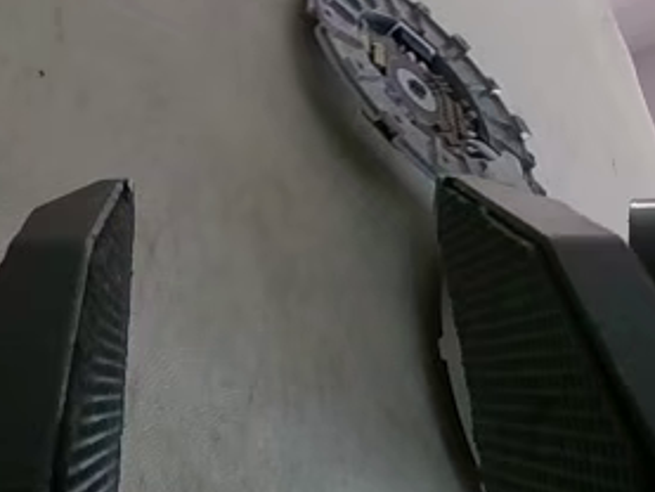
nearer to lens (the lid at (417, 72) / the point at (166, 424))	The point at (166, 424).
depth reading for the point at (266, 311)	7.8 inches.
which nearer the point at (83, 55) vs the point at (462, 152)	The point at (83, 55).
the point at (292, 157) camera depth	9.0 inches.
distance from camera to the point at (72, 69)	6.7 inches.
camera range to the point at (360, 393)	8.7 inches.
